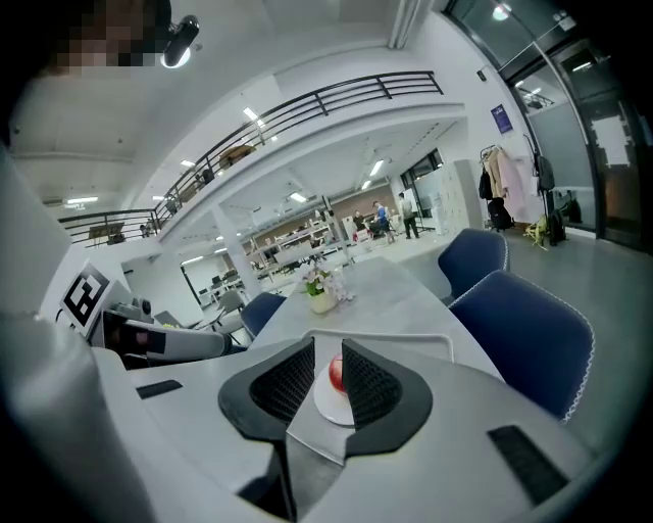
Could you check if point [189, 214] is closer to the camera than 5 ft?
no
what depth is point [321, 224] at
(Unit: feet)
8.5 ft
What is the depth value of point [306, 246]? (Unit: feet)
9.1 ft
